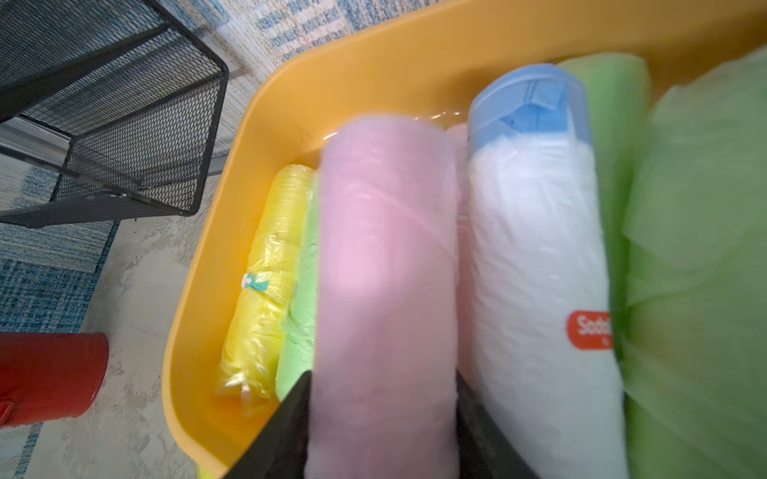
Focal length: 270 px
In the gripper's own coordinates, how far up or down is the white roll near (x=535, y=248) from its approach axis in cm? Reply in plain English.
From the hand camera's perspective, the white roll near (x=535, y=248) is offset from the gripper centerline by 4.8 cm up.

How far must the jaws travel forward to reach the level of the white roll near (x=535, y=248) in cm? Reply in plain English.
Ignoring sideways offset, the white roll near (x=535, y=248) is ahead of the fingertips along the approach axis by 1.1 cm.

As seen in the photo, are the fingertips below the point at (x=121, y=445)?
No.

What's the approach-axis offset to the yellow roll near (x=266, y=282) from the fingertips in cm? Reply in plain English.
The approach depth from the fingertips to the yellow roll near (x=266, y=282) is about 8.8 cm.

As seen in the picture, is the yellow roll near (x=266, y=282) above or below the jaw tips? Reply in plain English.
In the picture, the yellow roll near (x=266, y=282) is above the jaw tips.

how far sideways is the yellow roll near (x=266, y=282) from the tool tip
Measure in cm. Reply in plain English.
The lateral shift required before the jaws line up with the yellow roll near (x=266, y=282) is 7.7 cm to the left.

